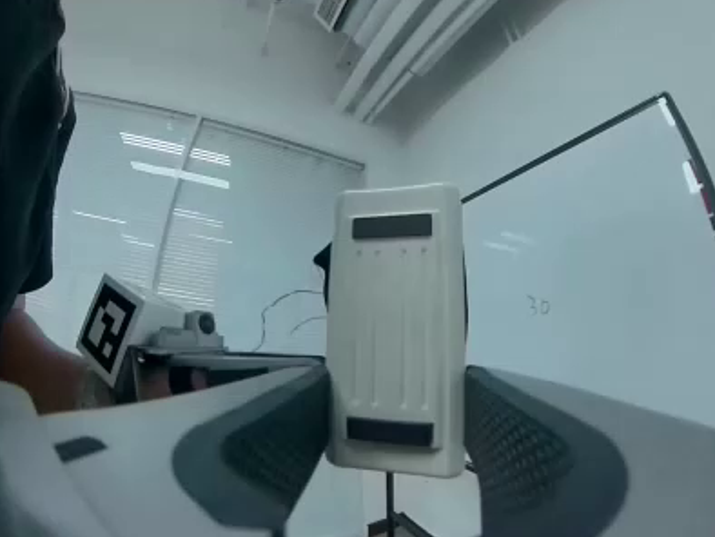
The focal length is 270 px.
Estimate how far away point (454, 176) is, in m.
1.619
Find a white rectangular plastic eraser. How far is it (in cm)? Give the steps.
Position in the image: (398, 247)
Endpoints: (329, 331), (463, 331)
Size in the image = 463 − 329 = 134 px
Physical size ≈ 4.8 cm
Depth = focal length × physical size / size in the image = 270 × 4.8 / 134 = 9.7 cm
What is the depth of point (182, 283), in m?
1.241
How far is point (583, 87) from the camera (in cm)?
92.3
